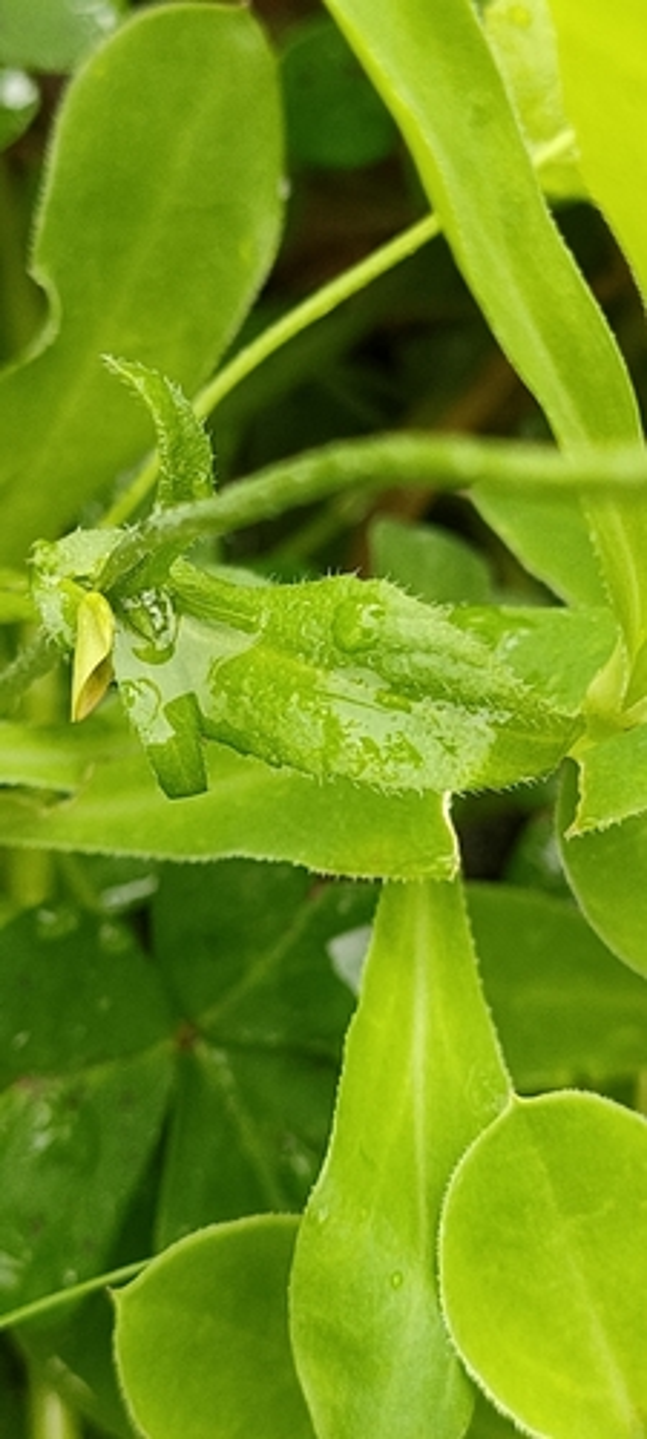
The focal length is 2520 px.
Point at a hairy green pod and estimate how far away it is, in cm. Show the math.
Pixel: (335, 689)
Edges: (116, 648), (576, 729)
Apparent span = sqrt((576 - 116)**2 + (729 - 648)**2) = 467 px
Physical span ~ 2.3 cm
Distance from the camera = focal length * physical span / apparent span = 2520 * 2.3 / 467 = 12.4 cm
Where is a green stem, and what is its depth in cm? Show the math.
Pixel: (280, 338)
Edges: (104, 519), (435, 217)
Apparent span = sqrt((435 - 104)**2 + (519 - 217)**2) = 448 px
Physical span ~ 2.8 cm
Distance from the camera = focal length * physical span / apparent span = 2520 * 2.8 / 448 = 15.8 cm
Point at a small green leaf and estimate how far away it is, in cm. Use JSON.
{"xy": [171, 436], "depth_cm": 12.2}
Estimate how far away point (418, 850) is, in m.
0.141
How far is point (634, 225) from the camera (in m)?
0.137
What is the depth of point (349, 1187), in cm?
14.1
